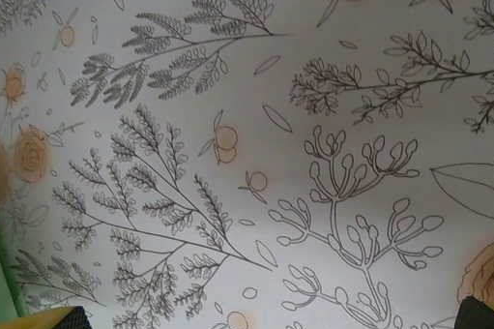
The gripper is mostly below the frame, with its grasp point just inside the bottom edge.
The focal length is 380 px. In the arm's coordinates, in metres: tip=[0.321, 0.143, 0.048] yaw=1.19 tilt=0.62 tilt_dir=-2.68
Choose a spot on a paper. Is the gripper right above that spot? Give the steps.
Paper: pixel (261, 154)
Spot straight below the gripper: (325, 280)
Offset right in the picture ≈ -0.023 m
Offset up in the picture ≈ 0.042 m
Picture right, in the arm's axes = (cos(yaw), sin(yaw)) = (cos(1.19), sin(1.19)) = (0.372, 0.928)
Picture up, in the arm's axes = (-sin(yaw), cos(yaw)) = (-0.928, 0.372)
Move = offset right × picture right + offset up × picture up = -0.023 × (0.372, 0.928) + 0.042 × (-0.928, 0.372) = (-0.048, -0.006) m
Goal = tip + move = (0.321, 0.143) + (-0.048, -0.006) = (0.273, 0.137) m
Distance to move = √((-0.048)² + (-0.006)²) = 0.048 m
Lined up (within 0.02 m)? 0.048 ≥ 0.02, so no
